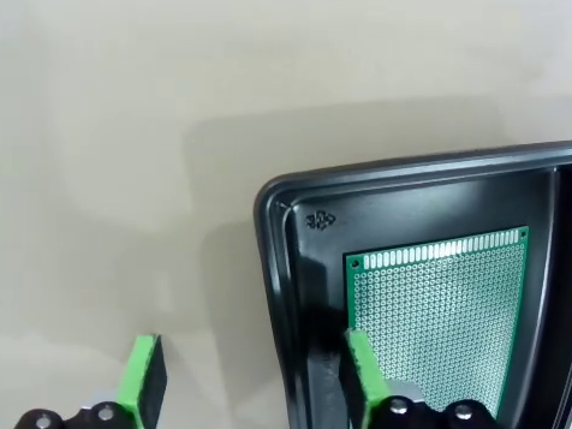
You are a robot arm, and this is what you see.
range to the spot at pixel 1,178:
5.1 in
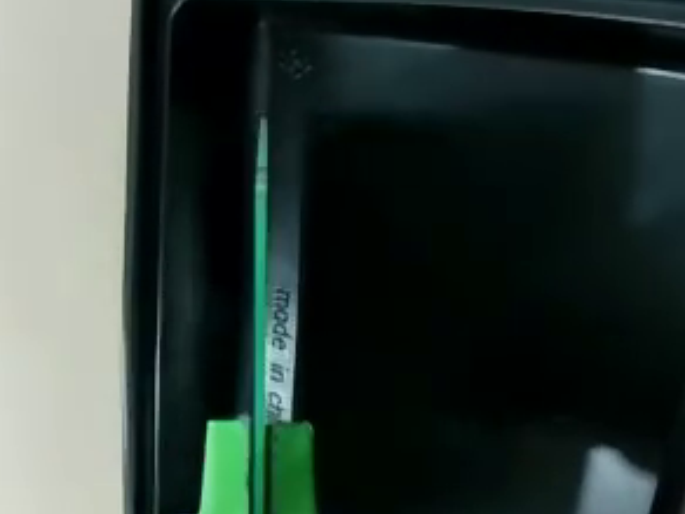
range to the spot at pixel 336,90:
7.2 in
